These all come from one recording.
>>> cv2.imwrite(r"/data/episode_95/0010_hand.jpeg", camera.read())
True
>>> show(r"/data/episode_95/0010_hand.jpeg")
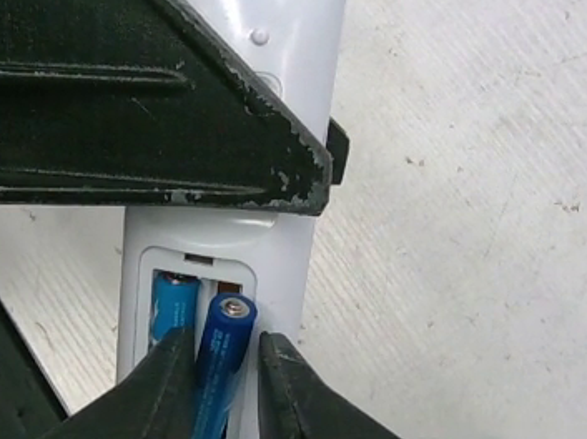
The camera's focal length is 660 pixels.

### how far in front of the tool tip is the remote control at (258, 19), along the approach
3.7 cm

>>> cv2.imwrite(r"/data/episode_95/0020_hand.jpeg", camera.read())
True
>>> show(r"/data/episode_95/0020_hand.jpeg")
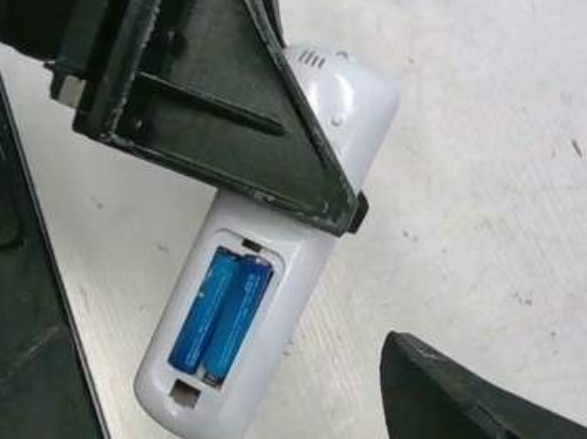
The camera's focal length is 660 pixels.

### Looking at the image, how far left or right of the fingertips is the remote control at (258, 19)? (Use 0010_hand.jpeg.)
Right by 0.7 cm

